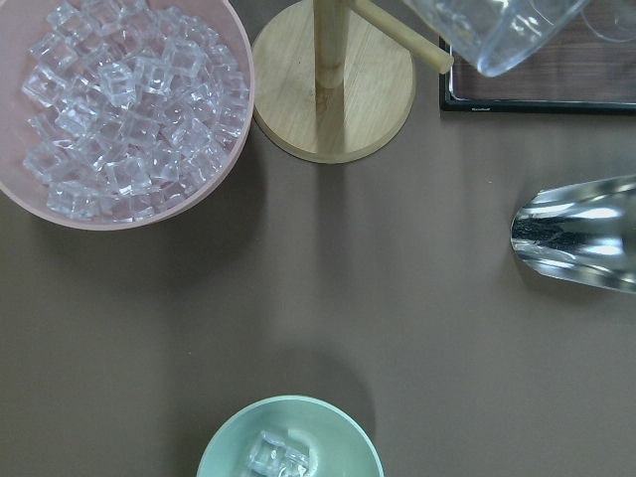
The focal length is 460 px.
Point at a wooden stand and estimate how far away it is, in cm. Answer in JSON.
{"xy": [332, 110], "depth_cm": 40.1}
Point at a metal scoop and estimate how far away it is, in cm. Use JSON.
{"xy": [582, 234], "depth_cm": 37.9}
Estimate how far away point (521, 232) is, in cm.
39.9
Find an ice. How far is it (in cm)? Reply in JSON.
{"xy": [275, 456], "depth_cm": 36.9}
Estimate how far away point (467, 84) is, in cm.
40.9
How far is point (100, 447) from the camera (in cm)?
38.4
